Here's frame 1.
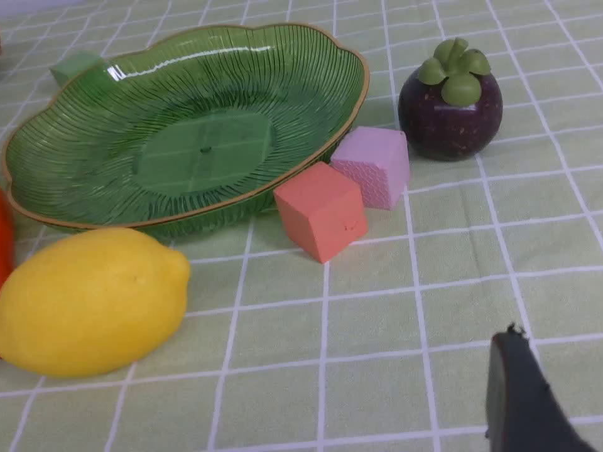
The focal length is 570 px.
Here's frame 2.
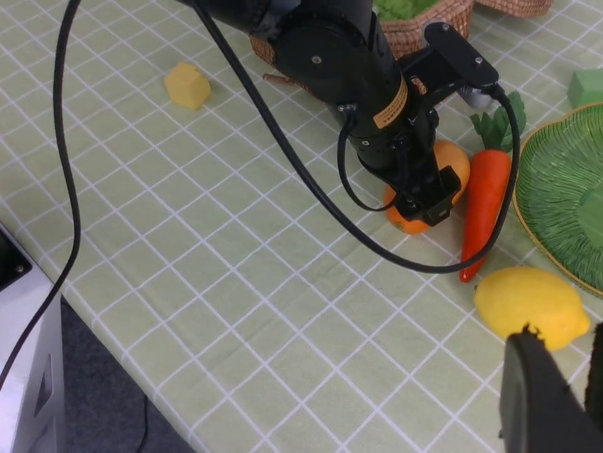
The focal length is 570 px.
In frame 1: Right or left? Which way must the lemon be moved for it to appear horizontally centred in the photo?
right

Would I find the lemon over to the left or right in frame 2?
right

